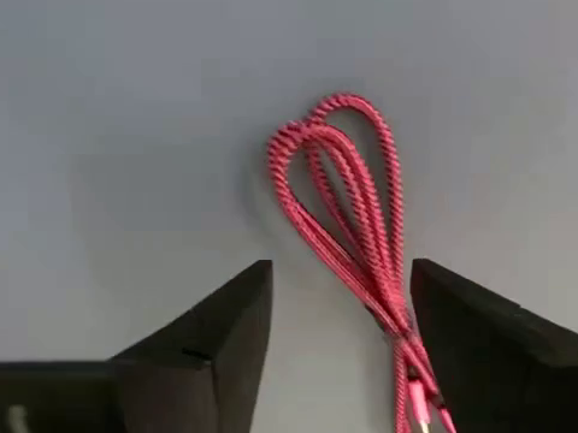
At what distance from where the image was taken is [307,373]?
5.78 inches

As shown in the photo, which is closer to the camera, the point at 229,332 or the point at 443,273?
the point at 229,332

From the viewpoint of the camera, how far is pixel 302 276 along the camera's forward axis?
0.434 feet

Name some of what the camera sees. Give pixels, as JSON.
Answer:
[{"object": "magenta-pink cable", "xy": [347, 199]}, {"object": "strands", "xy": [400, 324]}]

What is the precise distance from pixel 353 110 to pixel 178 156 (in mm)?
53

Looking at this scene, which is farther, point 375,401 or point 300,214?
point 375,401

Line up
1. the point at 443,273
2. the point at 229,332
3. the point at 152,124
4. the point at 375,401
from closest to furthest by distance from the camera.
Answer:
the point at 229,332, the point at 443,273, the point at 152,124, the point at 375,401

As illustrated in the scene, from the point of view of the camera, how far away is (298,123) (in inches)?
4.48

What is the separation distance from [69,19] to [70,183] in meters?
0.045

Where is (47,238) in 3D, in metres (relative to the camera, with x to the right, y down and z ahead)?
(-0.074, 0.007, 0.124)

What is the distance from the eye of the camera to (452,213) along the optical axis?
0.127 metres

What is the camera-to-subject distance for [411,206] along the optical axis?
0.411 feet

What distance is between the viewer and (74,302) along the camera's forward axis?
0.434ft

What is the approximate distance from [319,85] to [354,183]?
30 millimetres

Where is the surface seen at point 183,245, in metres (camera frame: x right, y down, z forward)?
(-0.033, 0.009, 0.127)

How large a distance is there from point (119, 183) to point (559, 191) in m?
0.142

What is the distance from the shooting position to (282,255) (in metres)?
0.129

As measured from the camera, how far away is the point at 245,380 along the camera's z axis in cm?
7.7
